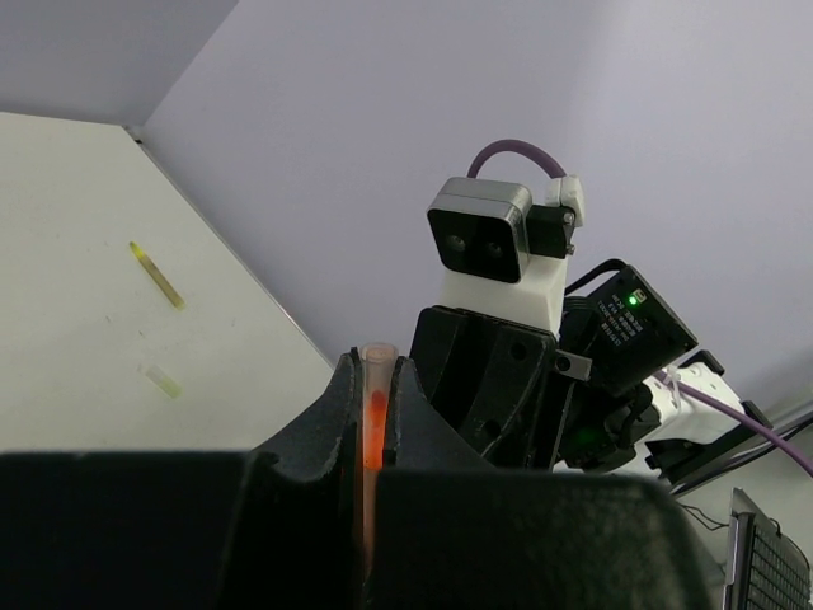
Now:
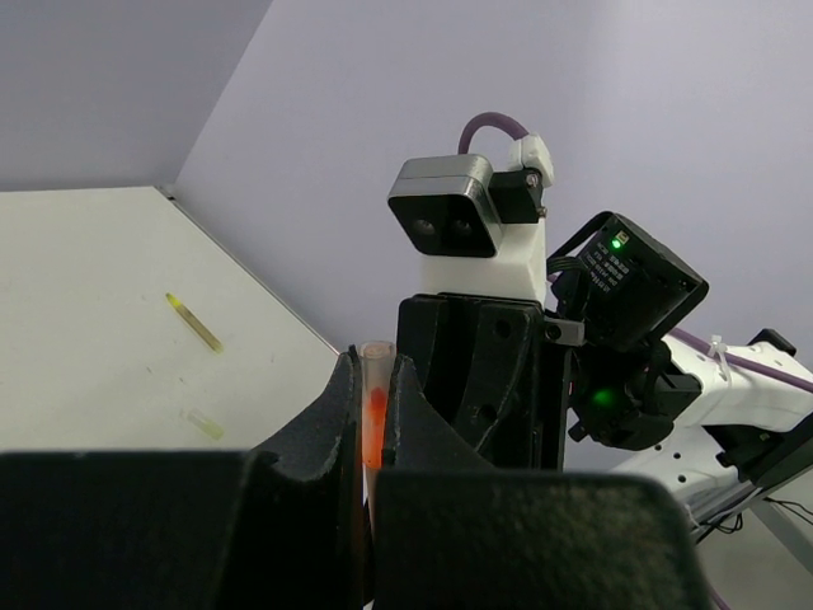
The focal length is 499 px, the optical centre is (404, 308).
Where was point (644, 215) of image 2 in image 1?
[608, 232]
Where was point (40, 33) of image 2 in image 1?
out of view
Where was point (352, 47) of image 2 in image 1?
[352, 19]
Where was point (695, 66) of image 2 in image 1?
[674, 101]
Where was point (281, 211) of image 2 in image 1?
[255, 173]
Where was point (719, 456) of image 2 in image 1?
[648, 459]
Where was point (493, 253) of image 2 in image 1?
moved
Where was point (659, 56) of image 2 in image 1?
[644, 85]
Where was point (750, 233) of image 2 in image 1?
[697, 262]
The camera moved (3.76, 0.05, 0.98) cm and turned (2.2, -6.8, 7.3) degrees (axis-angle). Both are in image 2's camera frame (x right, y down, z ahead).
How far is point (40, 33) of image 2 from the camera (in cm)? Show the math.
In image 1: out of view, so can't triangulate
Depth by eye ≈ 51.6 cm
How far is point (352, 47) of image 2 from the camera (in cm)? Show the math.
In image 1: (352, 19)
Lens distortion: small
With the camera's turn undone = (352, 19) rotated by (-2.2, 6.8, -7.3) degrees = (378, 51)
Shift in x = 378 - 352 = 26 px
Pixels from centre = 378 - 404 = -26 px
Depth = (focal length * move right - pixels from centre * move ahead) / shift = (499 * 3.76 - (-26) * 0.98) / 26 = (1876.24 - (-25.48)) / 26 = 1901.72 / 26 = 73.1 cm
